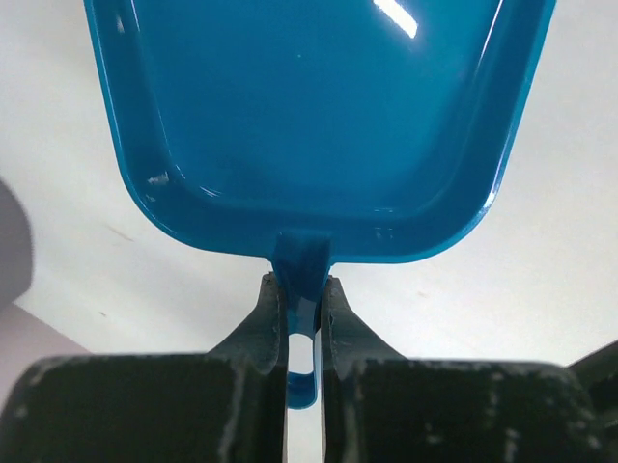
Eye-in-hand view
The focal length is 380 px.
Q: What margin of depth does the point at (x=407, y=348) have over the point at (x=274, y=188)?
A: 0.134 meters.
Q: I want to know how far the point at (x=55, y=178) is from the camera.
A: It's about 0.305 meters away.
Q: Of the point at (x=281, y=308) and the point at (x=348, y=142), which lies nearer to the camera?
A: Should be the point at (x=281, y=308).
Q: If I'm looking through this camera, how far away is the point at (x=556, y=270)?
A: Roughly 0.198 meters.
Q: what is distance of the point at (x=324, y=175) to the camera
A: Close to 0.133 meters.
